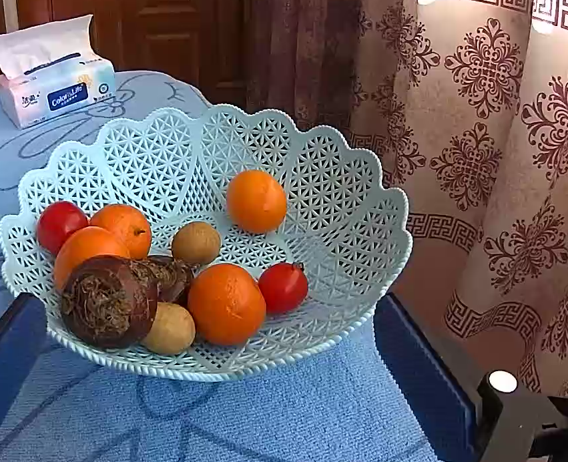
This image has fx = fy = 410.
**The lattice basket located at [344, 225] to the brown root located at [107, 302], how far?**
15.1 cm.

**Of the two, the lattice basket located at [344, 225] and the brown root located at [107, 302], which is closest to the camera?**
The brown root.

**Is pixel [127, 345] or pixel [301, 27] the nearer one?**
Pixel [127, 345].

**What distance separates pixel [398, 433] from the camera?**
16.6 cm.

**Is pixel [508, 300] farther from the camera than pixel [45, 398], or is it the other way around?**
Pixel [508, 300].

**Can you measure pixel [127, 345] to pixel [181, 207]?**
14.3 cm.

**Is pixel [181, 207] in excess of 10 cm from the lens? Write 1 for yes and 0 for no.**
1

